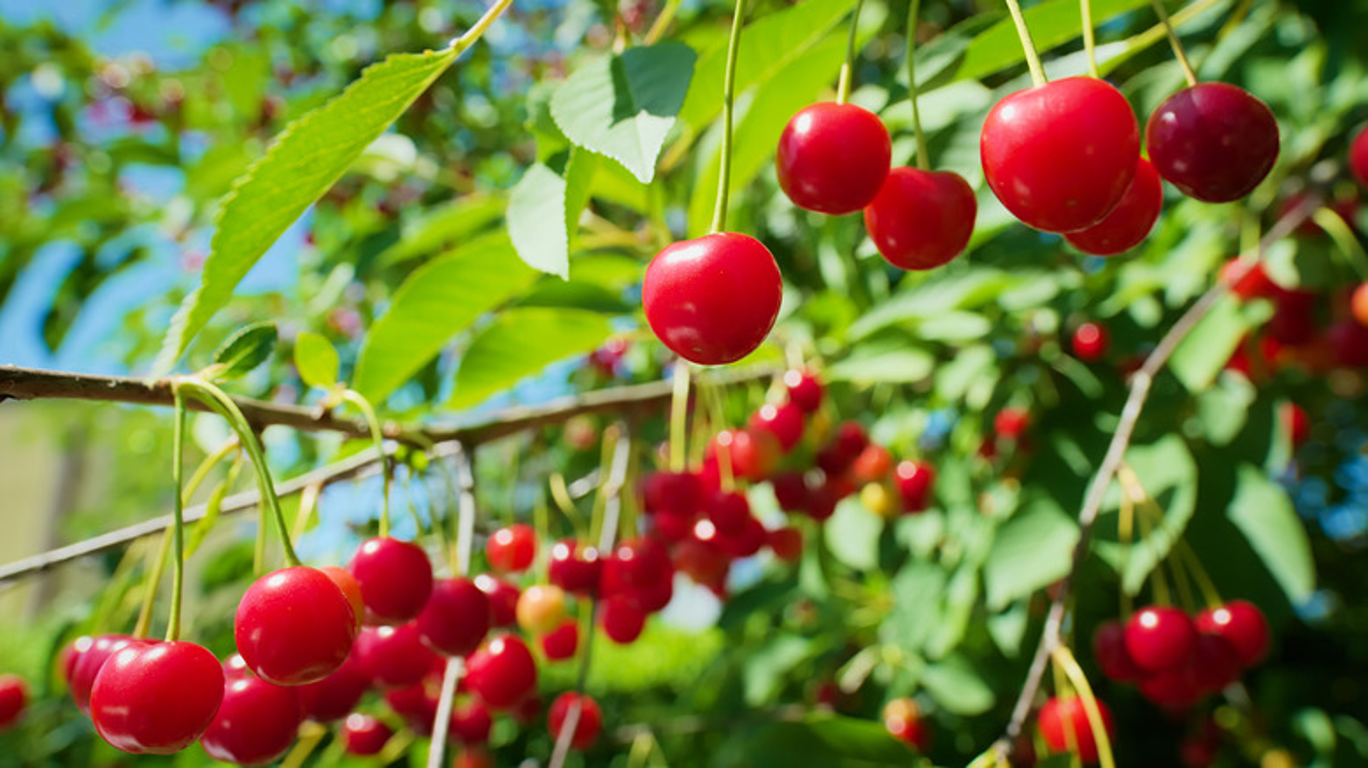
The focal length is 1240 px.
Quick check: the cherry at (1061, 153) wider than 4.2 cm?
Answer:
Nope
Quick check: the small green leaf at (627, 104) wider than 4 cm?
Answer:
Nope
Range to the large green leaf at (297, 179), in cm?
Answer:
Approximately 17.8 cm
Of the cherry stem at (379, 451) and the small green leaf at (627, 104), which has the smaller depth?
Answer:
The small green leaf
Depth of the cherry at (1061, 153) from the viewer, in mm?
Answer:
Approximately 156 mm
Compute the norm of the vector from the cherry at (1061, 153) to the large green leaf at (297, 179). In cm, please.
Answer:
Approximately 10.5 cm
